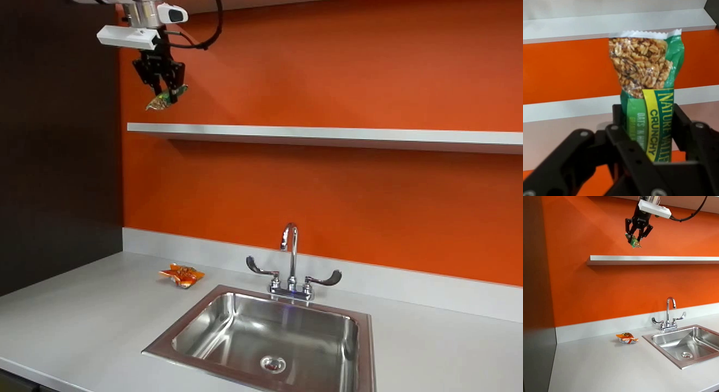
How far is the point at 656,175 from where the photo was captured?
7.9 centimetres

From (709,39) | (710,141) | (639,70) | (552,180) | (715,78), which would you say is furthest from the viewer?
(709,39)

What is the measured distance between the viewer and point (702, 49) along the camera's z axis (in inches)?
26.65

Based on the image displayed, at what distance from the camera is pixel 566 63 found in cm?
59.1

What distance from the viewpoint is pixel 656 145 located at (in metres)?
0.148

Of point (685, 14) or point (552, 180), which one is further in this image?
point (685, 14)

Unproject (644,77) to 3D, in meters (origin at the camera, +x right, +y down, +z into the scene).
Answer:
(0.016, -0.014, 0.141)

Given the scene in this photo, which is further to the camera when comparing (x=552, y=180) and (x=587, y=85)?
(x=587, y=85)

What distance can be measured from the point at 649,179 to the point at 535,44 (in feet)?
2.110

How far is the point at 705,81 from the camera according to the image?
0.602 m

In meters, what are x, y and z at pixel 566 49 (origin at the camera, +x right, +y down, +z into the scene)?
(-0.170, -0.150, 0.621)

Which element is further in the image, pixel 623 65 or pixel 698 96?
pixel 698 96

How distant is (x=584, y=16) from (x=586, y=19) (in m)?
0.019

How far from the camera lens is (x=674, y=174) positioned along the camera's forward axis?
9.0 cm

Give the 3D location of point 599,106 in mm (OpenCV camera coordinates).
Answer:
(-28, 10, 258)

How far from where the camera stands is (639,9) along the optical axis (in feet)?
2.383

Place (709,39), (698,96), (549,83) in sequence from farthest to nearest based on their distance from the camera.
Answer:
(709,39)
(549,83)
(698,96)

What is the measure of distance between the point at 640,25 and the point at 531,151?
21.85 inches

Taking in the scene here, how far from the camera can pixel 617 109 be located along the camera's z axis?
15.1 centimetres

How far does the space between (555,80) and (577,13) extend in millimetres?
278

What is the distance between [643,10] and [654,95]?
0.671 meters

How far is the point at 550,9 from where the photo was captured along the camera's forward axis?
0.653m

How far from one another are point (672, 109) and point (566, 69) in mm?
483
